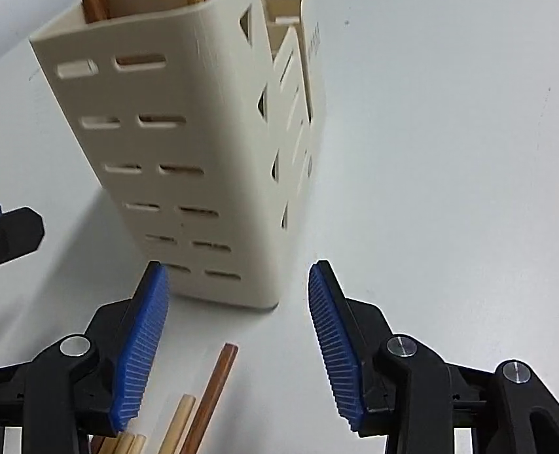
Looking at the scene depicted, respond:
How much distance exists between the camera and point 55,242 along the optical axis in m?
0.273

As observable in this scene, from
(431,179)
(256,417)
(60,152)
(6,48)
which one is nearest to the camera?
(256,417)

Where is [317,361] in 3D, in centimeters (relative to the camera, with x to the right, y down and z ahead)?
(2.1, 6.9, 19.9)

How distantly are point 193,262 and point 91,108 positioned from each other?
0.296 feet

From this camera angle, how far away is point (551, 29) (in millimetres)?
400

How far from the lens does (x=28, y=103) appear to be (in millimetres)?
441

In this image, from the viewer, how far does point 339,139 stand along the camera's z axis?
309mm

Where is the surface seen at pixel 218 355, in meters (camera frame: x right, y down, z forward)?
(-0.031, 0.069, 0.207)

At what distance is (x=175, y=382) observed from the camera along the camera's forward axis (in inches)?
7.78

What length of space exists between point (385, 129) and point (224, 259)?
192mm

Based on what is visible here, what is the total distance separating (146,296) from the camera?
0.333ft

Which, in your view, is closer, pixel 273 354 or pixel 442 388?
pixel 442 388

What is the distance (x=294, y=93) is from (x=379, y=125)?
131 mm

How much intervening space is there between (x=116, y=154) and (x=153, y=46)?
0.053m

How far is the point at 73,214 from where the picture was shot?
29.1 cm

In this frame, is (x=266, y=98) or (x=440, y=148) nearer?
(x=266, y=98)

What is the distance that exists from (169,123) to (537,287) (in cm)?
21.8

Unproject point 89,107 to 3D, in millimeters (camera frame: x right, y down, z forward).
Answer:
(-67, -41, 127)

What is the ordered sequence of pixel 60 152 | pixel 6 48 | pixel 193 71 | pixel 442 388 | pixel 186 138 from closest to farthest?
pixel 442 388 → pixel 193 71 → pixel 186 138 → pixel 60 152 → pixel 6 48

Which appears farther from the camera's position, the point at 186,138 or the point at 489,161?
the point at 489,161

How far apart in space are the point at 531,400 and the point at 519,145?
0.903 ft

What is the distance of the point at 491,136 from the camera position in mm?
289

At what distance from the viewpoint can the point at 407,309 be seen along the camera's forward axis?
0.693 ft
